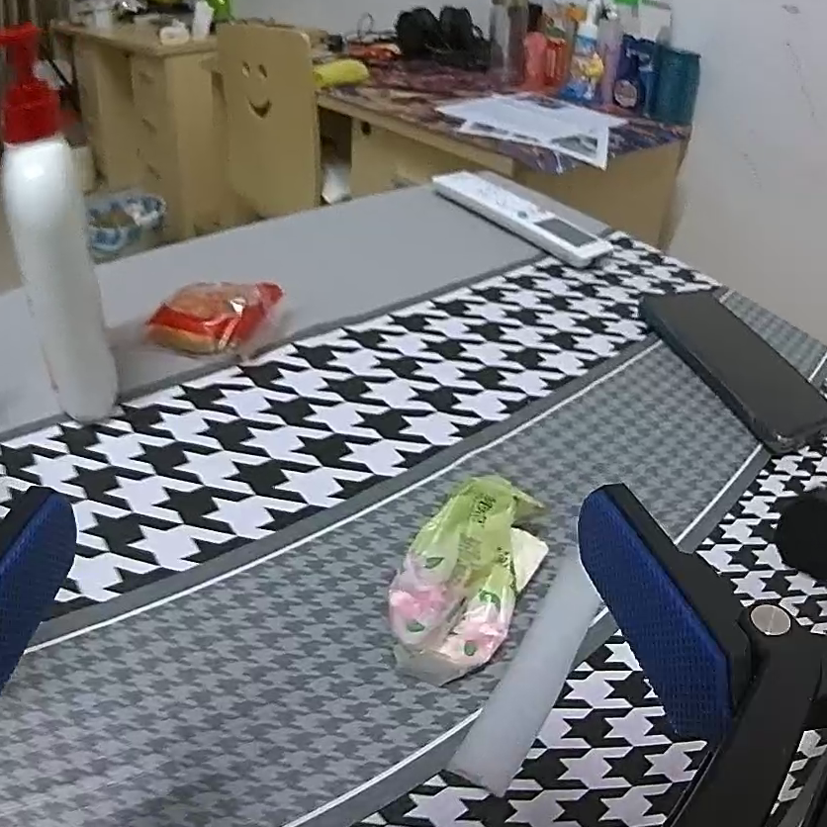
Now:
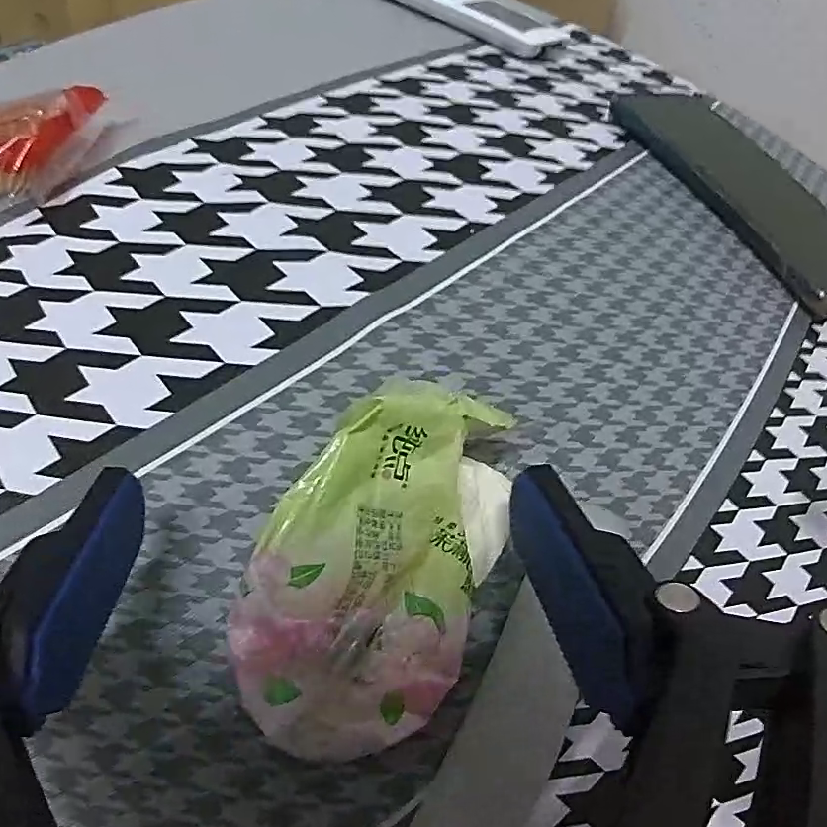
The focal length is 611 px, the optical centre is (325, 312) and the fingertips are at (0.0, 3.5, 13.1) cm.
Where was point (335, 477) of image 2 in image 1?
[450, 515]
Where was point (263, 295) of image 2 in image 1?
[397, 436]
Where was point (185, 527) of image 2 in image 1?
[353, 560]
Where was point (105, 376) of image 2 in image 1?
[299, 476]
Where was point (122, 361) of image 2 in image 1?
[310, 469]
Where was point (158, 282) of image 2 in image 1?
[329, 424]
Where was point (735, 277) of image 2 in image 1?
[714, 428]
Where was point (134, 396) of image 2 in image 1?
[319, 489]
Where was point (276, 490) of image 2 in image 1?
[406, 543]
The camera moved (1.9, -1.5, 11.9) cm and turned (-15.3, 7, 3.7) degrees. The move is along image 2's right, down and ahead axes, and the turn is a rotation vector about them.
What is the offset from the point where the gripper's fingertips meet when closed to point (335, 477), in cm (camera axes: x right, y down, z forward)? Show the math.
Match in image 1: (450, 515)
Lens distortion: too large to triangulate
Depth ~ 10.4 cm
Right of the camera = (x - centre x) * depth / focal length = (335 - 325) * 10.4 / 611 = 0.2 cm
Down from the camera = (y - centre y) * depth / focal length = (477 - 312) * 10.4 / 611 = 2.8 cm
Offset = (right, down, depth) - fingertips = (0.2, 2.8, 10.4) - (0.0, 3.5, 13.1) = (0.2, -0.7, -2.7) cm
Would the fingertips close on that exact spot? maybe
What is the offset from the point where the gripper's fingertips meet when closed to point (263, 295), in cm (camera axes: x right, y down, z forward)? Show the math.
Match in image 1: (397, 436)
Lens distortion: small
Without the rotation = (397, 436) rotated by (15.3, -7, -3.7) degrees = (323, 268)
Disparity in x = 323 - 263 = 60 px
Pixels from centre = 323 - 325 = -2 px
Depth = (focal length * move right - pixels from centre * move ahead) / disparity = (611 * 1.9 - (-2) * 11.9) / 60 = (1160.9 - (-23.8)) / 60 = 1184.7 / 60 = 19.7 cm
Right of the camera = (x - centre x) * depth / focal length = (263 - 325) * 19.7 / 611 = -2.0 cm
Down from the camera = (y - centre y) * depth / focal length = (295 - 312) * 19.7 / 611 = -0.5 cm
Offset = (right, down, depth) - fingertips = (-2.0, -0.5, 19.7) - (0.0, 3.5, 13.1) = (-2.0, -4.0, 6.6) cm
Would the fingertips close on that exact spot? no
